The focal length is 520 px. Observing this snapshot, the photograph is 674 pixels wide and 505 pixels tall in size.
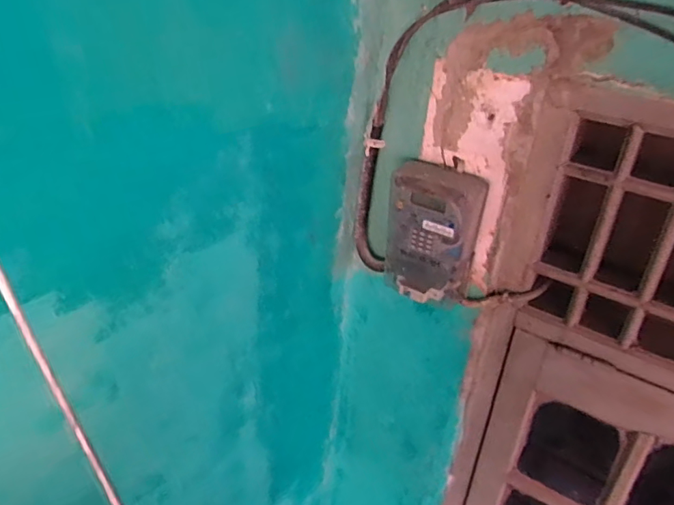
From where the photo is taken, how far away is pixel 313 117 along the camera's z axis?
0.725 m

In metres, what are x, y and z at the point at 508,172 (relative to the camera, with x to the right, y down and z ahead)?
(0.248, -0.116, 0.735)

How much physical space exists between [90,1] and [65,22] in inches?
1.13

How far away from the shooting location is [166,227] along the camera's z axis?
1.950 feet

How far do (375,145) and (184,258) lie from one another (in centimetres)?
36.4

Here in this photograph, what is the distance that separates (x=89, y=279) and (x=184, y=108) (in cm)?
19.7

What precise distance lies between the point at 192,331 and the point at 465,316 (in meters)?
0.431

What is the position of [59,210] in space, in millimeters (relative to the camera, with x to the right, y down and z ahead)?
(-247, -38, 489)

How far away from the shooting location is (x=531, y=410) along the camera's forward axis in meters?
0.872

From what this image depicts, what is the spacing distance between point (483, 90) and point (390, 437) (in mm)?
726

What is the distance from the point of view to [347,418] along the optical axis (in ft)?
3.740

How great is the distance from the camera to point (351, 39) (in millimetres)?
733

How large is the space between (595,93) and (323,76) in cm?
35.7

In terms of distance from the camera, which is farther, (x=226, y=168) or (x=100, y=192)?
(x=226, y=168)

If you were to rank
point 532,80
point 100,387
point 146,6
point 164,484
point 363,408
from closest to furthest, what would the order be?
1. point 146,6
2. point 100,387
3. point 532,80
4. point 164,484
5. point 363,408

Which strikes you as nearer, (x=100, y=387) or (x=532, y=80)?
(x=100, y=387)

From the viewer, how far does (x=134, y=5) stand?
0.478 meters

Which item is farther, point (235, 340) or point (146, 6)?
point (235, 340)

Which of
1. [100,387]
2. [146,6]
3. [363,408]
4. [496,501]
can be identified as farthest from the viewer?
[363,408]

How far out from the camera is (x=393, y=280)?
0.870 meters

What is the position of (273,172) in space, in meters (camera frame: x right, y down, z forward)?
(-0.083, -0.107, 0.701)

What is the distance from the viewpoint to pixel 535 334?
80.9cm

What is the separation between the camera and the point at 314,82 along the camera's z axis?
27.56 inches
